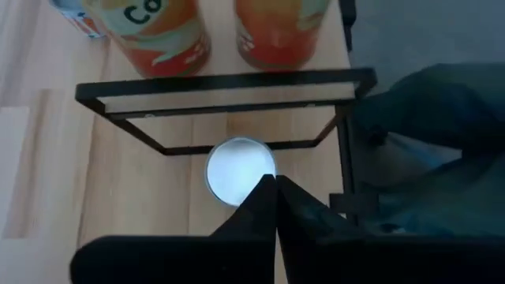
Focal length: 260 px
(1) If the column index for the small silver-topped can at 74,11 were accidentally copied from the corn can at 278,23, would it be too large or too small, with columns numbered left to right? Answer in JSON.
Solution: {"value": "too large"}
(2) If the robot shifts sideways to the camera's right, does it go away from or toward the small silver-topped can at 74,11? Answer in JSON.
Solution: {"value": "away from"}
